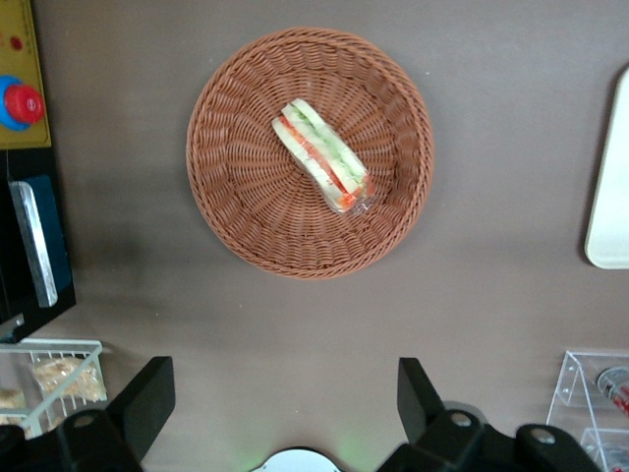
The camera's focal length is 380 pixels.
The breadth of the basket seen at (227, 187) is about 29.2 cm.
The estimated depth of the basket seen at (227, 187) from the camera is 50.6 cm.
